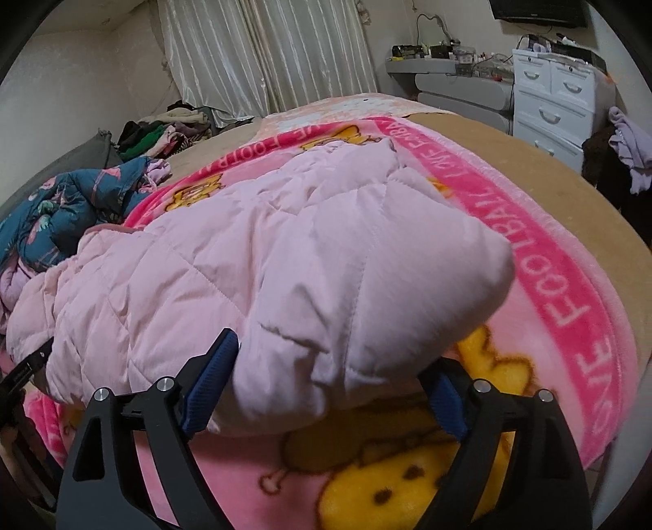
Q: How far is pixel <252, 224> from me, looking through this camera? Report lengths in mm. Just the number.
A: 168
Q: Which of the two, pixel <141, 108> or pixel <499, 184>, is further from the camera?
A: pixel <141, 108>
Q: Give me the direct distance from pixel <252, 224> to pixel <141, 108>. Report lengths in mm. Just the number.
A: 3152
Q: Camera-wise, pixel <230, 343> or pixel <328, 443>, which is closer?
A: pixel <230, 343>
